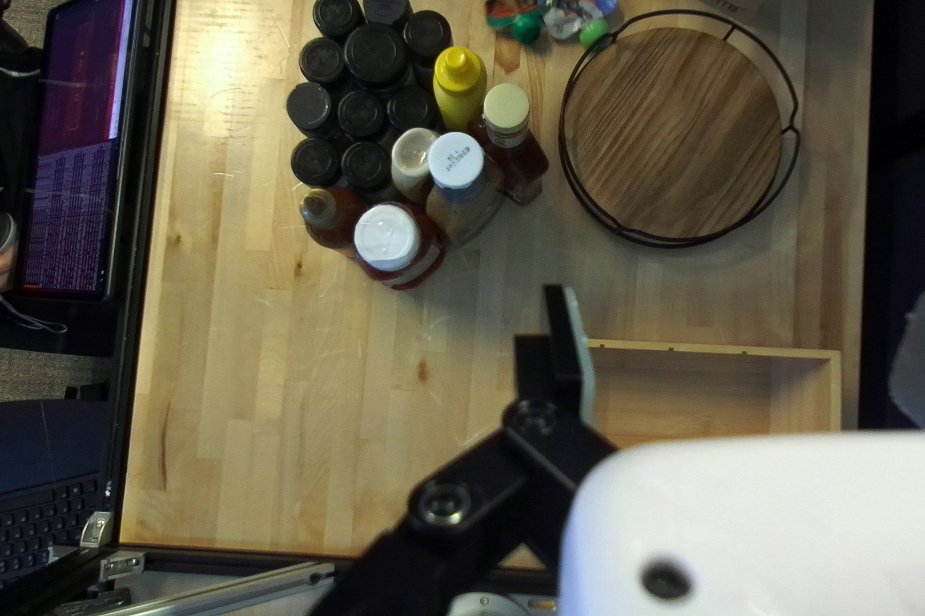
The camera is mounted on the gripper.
Input: is the white lid located at (386, 231) thinner than 20 mm across
Answer yes or no.
Output: No.
Input: Depth reading at the white lid located at (386, 231)? A rough figure will do.
Output: 493 mm.
Input: What depth would a depth sensor at the camera report for the yellow bottle? A rough figure will do.
Output: 500 mm.
